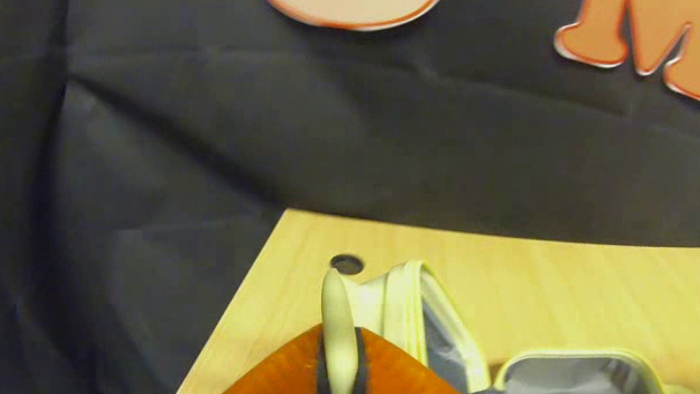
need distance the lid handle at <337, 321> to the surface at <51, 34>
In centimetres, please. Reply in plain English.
It comes to 66.1 centimeters.
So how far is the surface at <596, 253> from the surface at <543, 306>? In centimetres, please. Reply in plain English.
I get 26.8 centimeters.
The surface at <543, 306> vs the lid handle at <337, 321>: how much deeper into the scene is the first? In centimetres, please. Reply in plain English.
Around 45.6 centimeters deeper.
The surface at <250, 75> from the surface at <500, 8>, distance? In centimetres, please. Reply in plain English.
Around 38.4 centimeters, point to point.
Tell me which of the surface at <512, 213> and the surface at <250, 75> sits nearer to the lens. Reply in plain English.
The surface at <250, 75> is the nearer one.
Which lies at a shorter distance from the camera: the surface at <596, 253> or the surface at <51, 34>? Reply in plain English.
The surface at <51, 34>, it seems.
